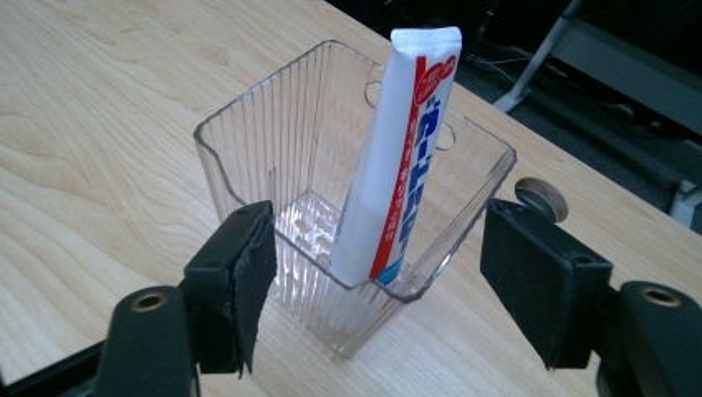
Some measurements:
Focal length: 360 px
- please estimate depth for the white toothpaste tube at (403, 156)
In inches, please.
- 5.4 inches
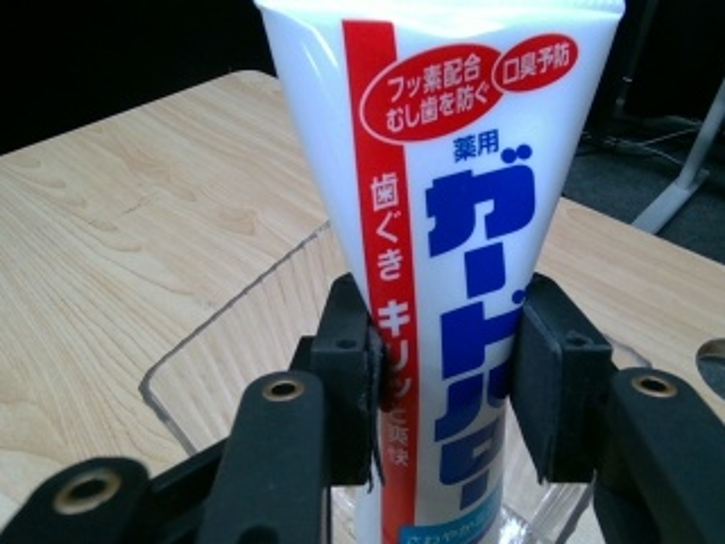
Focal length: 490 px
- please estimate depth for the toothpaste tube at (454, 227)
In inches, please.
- 3.0 inches
